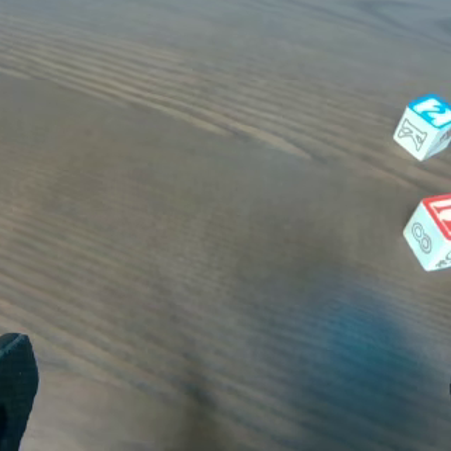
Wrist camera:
(1) If the image were flipped top to bottom before planning, on which side, right or left, would the block located at x=448, y=231 appear?
Solution: right
(2) Were the photo printed and hung upside down on a wall, which of the cube located at x=432, y=118 or the block located at x=448, y=231 would be seen nearer the ceiling?
Solution: the block
